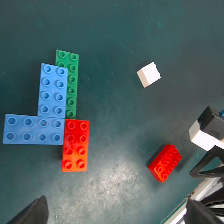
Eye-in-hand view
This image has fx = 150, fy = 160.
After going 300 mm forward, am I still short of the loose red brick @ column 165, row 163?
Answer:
No
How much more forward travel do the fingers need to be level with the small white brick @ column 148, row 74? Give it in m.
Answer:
0.218 m in the pointing direction.
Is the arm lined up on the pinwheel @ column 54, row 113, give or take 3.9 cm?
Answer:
No
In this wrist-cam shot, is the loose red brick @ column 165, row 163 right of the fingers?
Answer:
Yes
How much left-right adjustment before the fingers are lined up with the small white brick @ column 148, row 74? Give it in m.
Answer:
0.058 m right to line up with the small white brick @ column 148, row 74.
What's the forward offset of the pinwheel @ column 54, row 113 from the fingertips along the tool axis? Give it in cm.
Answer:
Around 10.6 cm forward.
